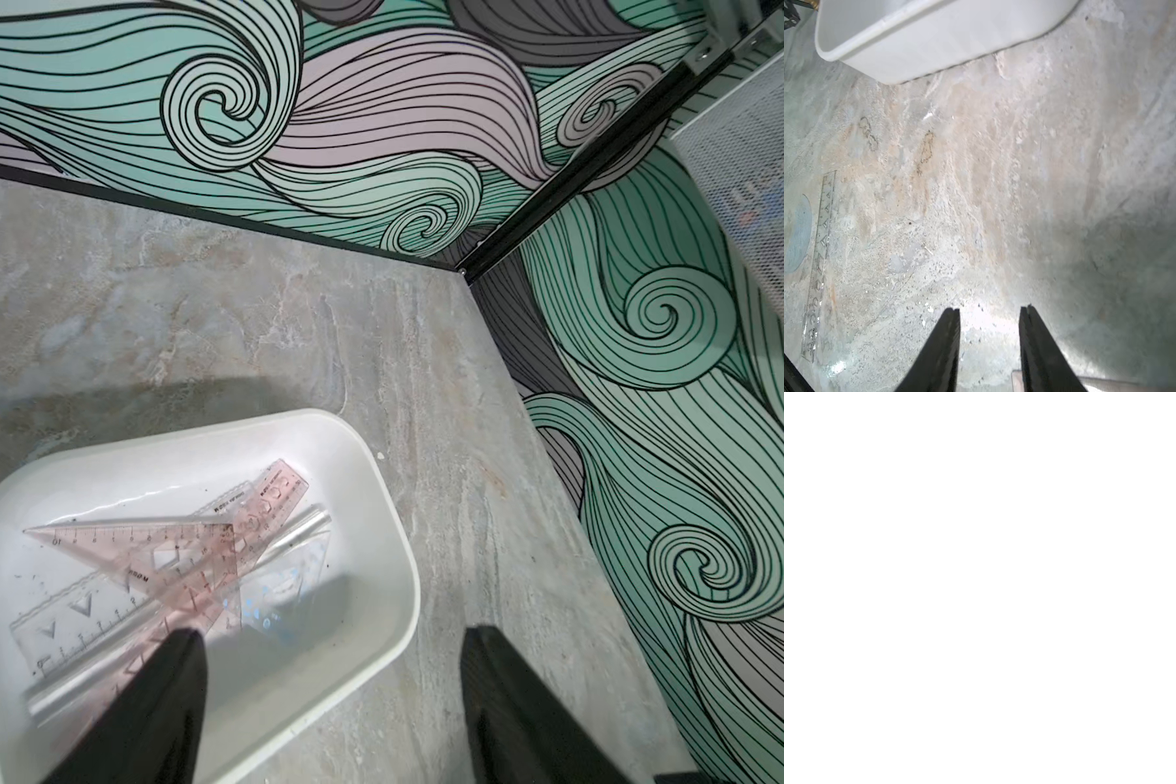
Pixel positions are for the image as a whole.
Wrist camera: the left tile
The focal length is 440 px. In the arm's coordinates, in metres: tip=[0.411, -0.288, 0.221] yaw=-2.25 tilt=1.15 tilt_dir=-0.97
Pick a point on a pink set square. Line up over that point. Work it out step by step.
Pink set square: at (148, 543)
Spot straight below the gripper: (126, 692)
Gap right in the picture ≈ -0.006 m (measured parallel to the ground, though from here the point appears right of the landing spot)
Gap up in the picture ≈ 0.076 m
Picture right, in the arm's axes = (cos(yaw), sin(yaw)) = (cos(-2.25), sin(-2.25)) = (-0.628, -0.778)
Picture up, in the arm's axes = (-sin(yaw), cos(yaw)) = (0.778, -0.628)
Move = gap right × picture right + gap up × picture up = -0.006 × (-0.628, -0.778) + 0.076 × (0.778, -0.628) = (0.063, -0.043) m
New position = tip + move = (0.411, -0.288) + (0.063, -0.043) = (0.474, -0.331) m
Length of the move = √(0.063² + (-0.043)²) = 0.076 m
Lined up before the move (within 0.02 m)? 0.076 ≥ 0.02, so no
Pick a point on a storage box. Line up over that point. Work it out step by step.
Storage box: at (148, 449)
Spot straight below the gripper: (126, 692)
Gap right in the picture ≈ -0.026 m (measured parallel to the ground, though from here the point appears right of the landing spot)
Gap up in the picture ≈ 0.107 m
Picture right, in the arm's axes = (cos(yaw), sin(yaw)) = (cos(-2.25), sin(-2.25)) = (-0.628, -0.778)
Picture up, in the arm's axes = (-sin(yaw), cos(yaw)) = (0.778, -0.628)
Move = gap right × picture right + gap up × picture up = -0.026 × (-0.628, -0.778) + 0.107 × (0.778, -0.628) = (0.100, -0.047) m
New position = tip + move = (0.411, -0.288) + (0.100, -0.047) = (0.511, -0.335) m
Length of the move = √(0.100² + (-0.047)²) = 0.110 m
Lined up before the move (within 0.02 m)? 0.110 ≥ 0.02, so no
